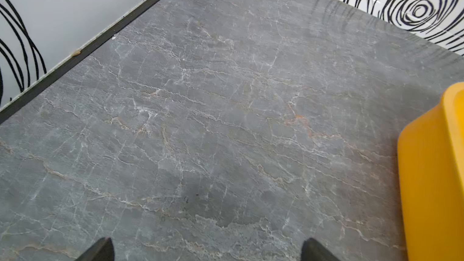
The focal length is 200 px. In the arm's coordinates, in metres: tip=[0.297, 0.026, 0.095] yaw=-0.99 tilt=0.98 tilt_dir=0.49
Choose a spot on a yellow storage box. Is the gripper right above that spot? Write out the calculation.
Yellow storage box: at (450, 144)
Going straight down, the gripper lands at: (193, 246)
Gap right in the image ~ 0.208 m
Gap up in the image ~ 0.069 m
Image right, in the arm's axes = (cos(yaw), sin(yaw)) = (cos(-0.99), sin(-0.99)) = (0.549, -0.836)
Image up, in the arm's axes = (-sin(yaw), cos(yaw)) = (0.836, 0.549)
Move = gap right * image right + gap up * image up = 0.208 * (0.549, -0.836) + 0.069 * (0.836, 0.549) = (0.172, -0.136) m
Goal = tip + move = (0.297, 0.026) + (0.172, -0.136) = (0.469, -0.110) m
Distance to move = sqrt(0.172**2 + (-0.136)**2) = 0.219 m
Lined up (within 0.02 m)? 0.219 >= 0.02, so no
